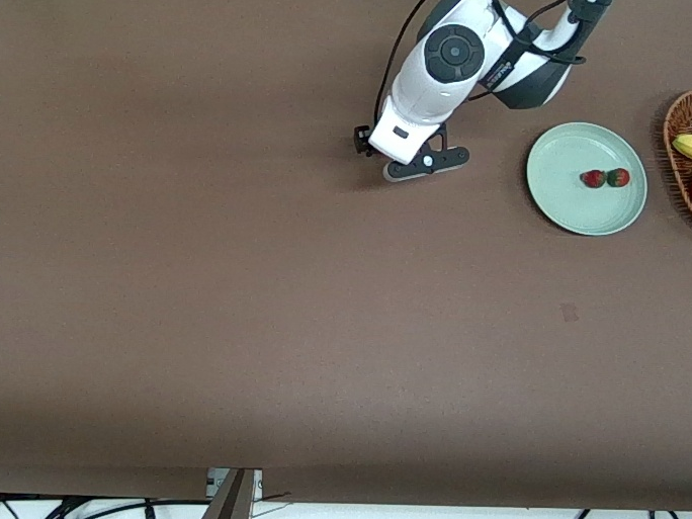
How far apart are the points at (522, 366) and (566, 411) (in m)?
0.087
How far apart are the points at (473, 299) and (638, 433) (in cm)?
29.8
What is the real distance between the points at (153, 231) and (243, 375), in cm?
27.2
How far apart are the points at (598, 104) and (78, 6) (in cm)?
94.7
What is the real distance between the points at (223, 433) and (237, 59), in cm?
63.0
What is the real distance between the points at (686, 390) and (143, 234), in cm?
87.2
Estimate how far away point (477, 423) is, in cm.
98.6
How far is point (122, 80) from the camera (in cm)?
117.4
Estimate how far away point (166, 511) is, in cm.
95.4
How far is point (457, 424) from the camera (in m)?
0.985
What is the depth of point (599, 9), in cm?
73.2
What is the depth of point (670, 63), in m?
1.180
